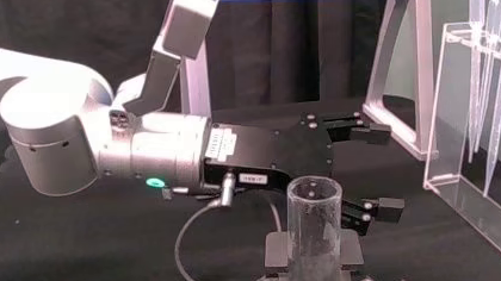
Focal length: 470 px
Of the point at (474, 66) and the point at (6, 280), the point at (6, 280) is lower.
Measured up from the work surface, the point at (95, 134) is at 14 cm.
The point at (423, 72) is 11 cm above the work surface.
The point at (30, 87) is 17 cm above the work surface.
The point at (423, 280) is 0 cm above the work surface.
